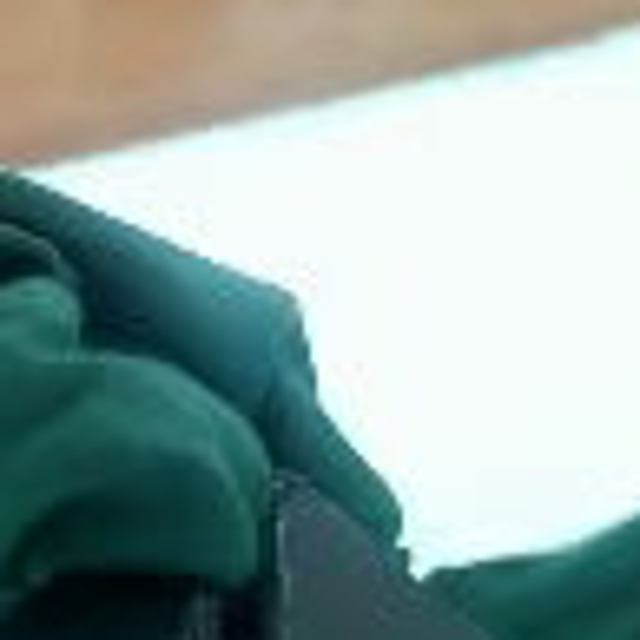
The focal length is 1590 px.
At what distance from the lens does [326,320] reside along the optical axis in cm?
94.2

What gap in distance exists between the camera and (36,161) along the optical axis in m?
0.976

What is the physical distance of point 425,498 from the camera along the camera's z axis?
871 mm

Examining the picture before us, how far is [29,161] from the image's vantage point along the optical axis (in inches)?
38.34
